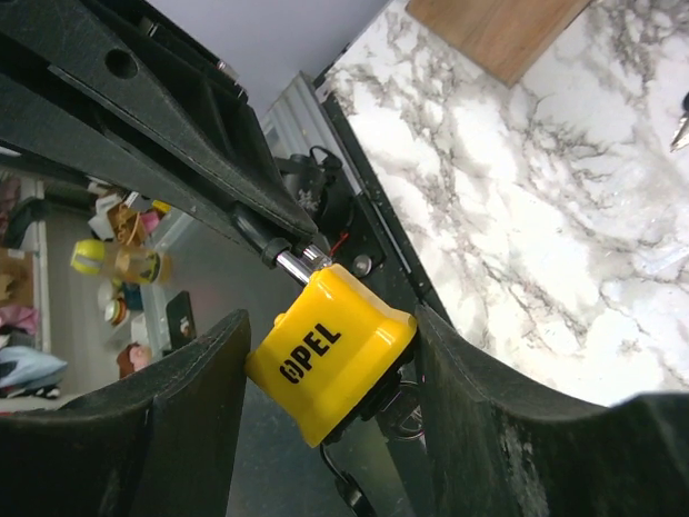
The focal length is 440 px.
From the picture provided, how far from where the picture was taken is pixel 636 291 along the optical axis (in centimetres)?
38.7

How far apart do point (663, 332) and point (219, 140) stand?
1.306ft

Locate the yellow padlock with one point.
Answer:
(332, 361)

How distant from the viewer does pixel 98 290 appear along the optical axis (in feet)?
8.452

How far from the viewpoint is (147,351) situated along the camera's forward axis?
1.911 metres

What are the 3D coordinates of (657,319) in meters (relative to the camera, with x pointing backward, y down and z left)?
(-0.373, 0.053, -0.274)

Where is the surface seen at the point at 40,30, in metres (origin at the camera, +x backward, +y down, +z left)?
(-0.127, -0.066, 0.088)

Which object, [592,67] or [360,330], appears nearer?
[360,330]

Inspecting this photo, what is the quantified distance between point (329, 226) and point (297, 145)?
208 mm

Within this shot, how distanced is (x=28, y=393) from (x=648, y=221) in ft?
6.734

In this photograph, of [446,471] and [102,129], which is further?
[102,129]

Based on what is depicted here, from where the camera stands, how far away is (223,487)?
10.8cm

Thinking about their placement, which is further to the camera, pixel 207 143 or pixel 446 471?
pixel 207 143

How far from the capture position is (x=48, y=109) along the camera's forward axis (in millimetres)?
137

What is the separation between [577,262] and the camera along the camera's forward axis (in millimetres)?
422

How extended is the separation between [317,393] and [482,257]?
397 millimetres

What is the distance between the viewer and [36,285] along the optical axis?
78.35 inches

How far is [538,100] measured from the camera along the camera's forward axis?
1.560 ft
